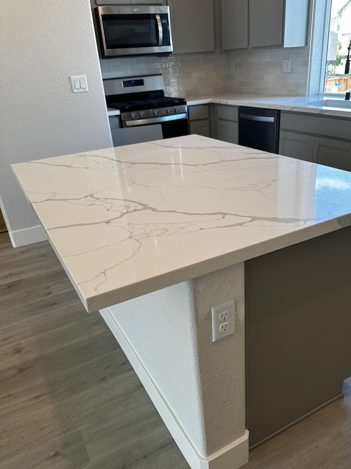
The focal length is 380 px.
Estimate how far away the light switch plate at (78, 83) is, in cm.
300.0
